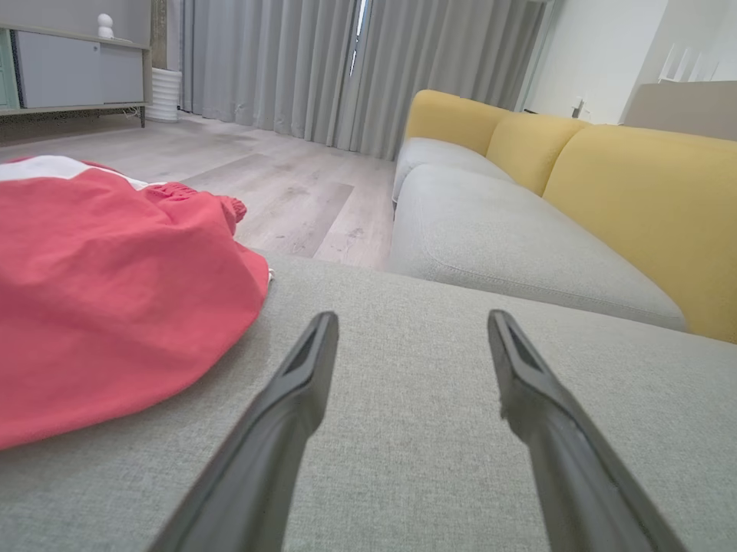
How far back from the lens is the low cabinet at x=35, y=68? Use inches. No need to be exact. Approx. 70 in
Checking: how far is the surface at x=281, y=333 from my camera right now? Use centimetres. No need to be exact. Approx. 30 cm
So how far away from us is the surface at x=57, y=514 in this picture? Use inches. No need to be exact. Approx. 7 in
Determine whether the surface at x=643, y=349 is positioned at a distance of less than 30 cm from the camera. No
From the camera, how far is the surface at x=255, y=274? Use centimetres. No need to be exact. Approx. 28 cm
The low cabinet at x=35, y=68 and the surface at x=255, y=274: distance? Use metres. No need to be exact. Approx. 2.26 m
